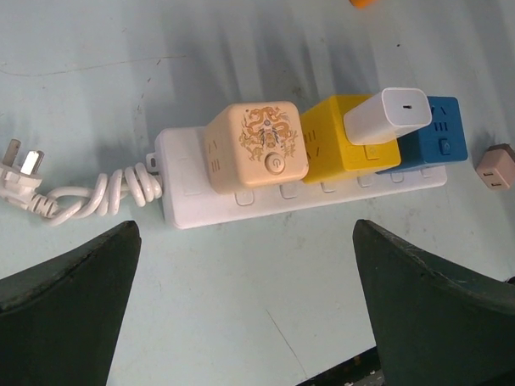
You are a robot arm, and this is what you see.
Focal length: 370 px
Where's the white power strip relative to the claw, left or right?
Left
